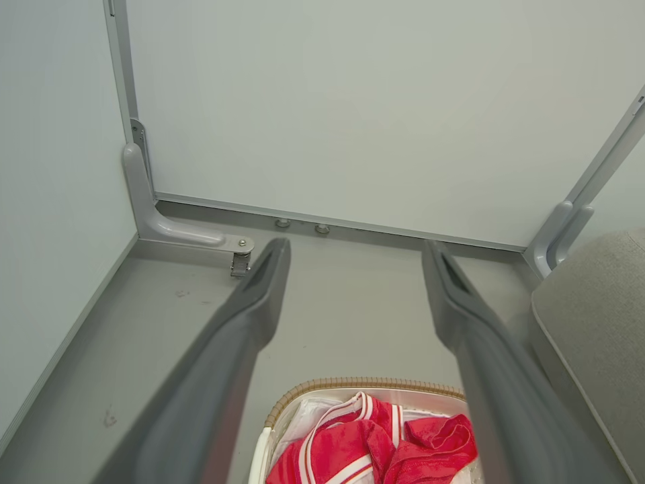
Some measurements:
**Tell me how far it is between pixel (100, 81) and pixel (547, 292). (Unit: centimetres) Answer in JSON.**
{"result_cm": 80}

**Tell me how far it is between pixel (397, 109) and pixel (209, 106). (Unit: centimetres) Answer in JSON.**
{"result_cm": 35}

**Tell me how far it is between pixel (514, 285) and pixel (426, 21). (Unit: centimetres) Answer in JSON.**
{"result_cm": 67}

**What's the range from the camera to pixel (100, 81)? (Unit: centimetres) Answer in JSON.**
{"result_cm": 43}

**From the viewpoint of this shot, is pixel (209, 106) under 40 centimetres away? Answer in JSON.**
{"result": false}

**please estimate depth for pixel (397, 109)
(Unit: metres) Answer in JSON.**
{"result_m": 0.61}

